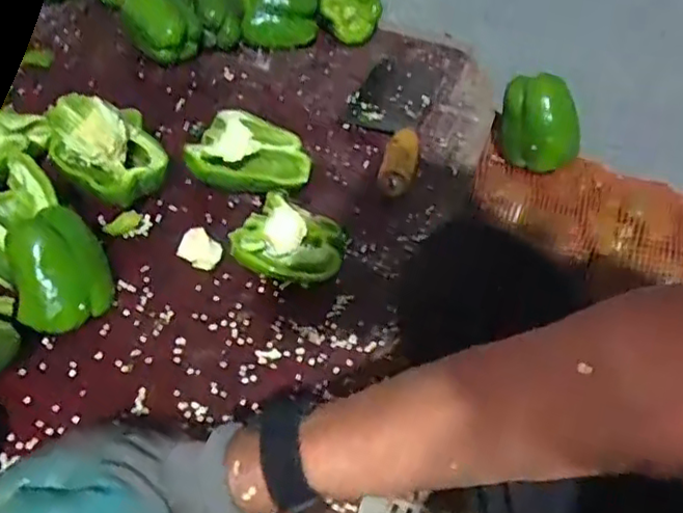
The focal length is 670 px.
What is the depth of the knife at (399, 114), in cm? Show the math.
Edge pixels: (420, 62), (387, 196)
Actual size across the view ≈ 14.2 cm
Size in pixels = sqrt((420 - 387)^2 + (196 - 62)^2) = 138 px
Depth = focal length * actual size / size in pixels = 670 * 14.2 / 138 = 68.9 cm
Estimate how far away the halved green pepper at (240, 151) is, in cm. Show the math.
Edge pixels: (185, 144), (308, 181)
Actual size across the view ≈ 11.6 cm
Size in pixels = sqrt((308 - 185)^2 + (181 - 144)^2) = 128 px
Depth = focal length * actual size / size in pixels = 670 * 11.6 / 128 = 60.7 cm
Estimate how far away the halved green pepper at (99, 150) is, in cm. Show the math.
Edge pixels: (48, 154), (167, 154)
Actual size across the view ≈ 10.3 cm
Size in pixels = 167 - 48 = 119 px
Depth = focal length * actual size / size in pixels = 670 * 10.3 / 119 = 58.0 cm
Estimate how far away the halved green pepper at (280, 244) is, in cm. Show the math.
Edge pixels: (246, 219), (338, 272)
Actual size across the view ≈ 8.6 cm
Size in pixels = sqrt((338 - 246)^2 + (272 - 219)^2) = 106 px
Depth = focal length * actual size / size in pixels = 670 * 8.6 / 106 = 54.4 cm
